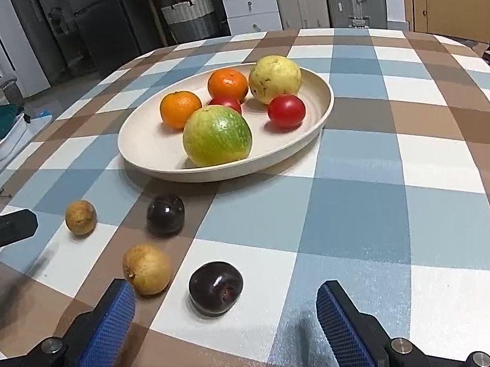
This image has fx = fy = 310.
Suppose someone rolled the small tan round fruit located at (145, 266) directly at the red tomato located at (286, 110). Would it head toward the right or left of the photo?
right

If the red tomato located at (286, 110) and the small tan round fruit located at (145, 266) swapped places, would the red tomato located at (286, 110) look smaller to the camera afterward?
no

To bring the small tan round fruit located at (145, 266) to the middle of the view, should the viewport pan right or left?
left

